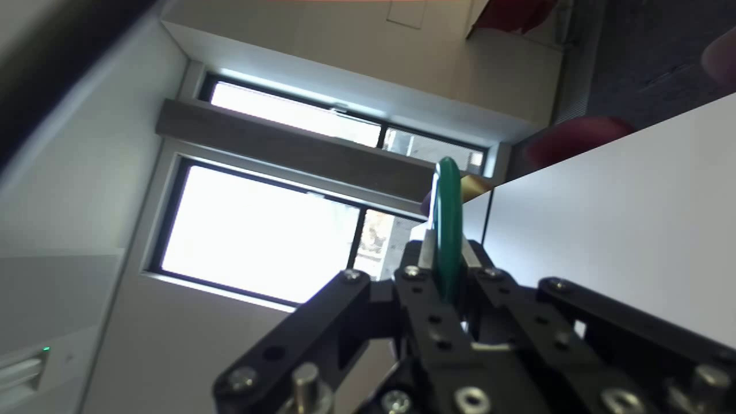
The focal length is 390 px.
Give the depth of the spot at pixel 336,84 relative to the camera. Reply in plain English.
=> Roughly 3.37 m.
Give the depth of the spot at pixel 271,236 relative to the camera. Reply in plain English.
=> Roughly 3.65 m.
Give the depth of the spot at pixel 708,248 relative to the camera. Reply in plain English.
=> Roughly 0.59 m.
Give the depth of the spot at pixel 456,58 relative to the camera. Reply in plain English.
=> Roughly 3.10 m.
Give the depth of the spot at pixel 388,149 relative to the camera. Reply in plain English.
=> Roughly 3.93 m.
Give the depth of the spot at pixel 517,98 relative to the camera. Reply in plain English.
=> Roughly 3.11 m.
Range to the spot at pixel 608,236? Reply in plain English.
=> Approximately 0.82 m.
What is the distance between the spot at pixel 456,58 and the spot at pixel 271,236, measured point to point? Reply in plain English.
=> 2.21 m or so.
